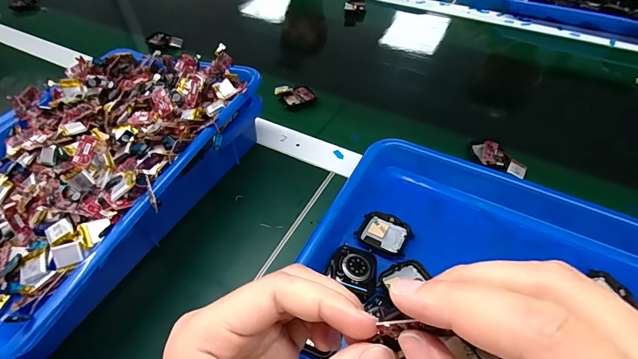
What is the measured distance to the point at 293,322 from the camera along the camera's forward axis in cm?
18.6

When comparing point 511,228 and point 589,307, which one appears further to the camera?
point 511,228

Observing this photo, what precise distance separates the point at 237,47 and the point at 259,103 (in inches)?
68.03

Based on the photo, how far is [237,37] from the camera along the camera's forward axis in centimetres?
196.5

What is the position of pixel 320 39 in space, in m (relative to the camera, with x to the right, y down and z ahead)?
(0.005, -0.591, 1.555)

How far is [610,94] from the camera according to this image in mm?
1675

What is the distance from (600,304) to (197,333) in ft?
0.43

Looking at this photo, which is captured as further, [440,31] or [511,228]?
[440,31]

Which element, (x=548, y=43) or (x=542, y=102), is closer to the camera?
(x=548, y=43)

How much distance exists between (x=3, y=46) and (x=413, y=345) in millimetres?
787

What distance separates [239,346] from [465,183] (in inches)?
11.69

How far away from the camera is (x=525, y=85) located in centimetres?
101.2

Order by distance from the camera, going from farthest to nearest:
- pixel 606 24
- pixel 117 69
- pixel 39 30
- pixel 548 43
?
pixel 39 30
pixel 548 43
pixel 606 24
pixel 117 69

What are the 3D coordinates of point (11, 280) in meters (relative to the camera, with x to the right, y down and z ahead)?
(-0.226, 0.074, 0.272)

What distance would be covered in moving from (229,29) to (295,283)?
6.529ft

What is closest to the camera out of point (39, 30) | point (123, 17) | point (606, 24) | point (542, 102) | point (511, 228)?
point (511, 228)

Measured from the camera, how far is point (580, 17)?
59.5 centimetres

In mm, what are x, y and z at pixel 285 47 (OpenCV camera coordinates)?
(-134, -528, 1477)

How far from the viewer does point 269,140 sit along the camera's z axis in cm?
45.6

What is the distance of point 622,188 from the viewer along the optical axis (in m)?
1.70

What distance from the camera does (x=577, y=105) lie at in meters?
1.74

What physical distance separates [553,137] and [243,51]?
1664 mm

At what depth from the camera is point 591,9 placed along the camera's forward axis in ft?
1.96
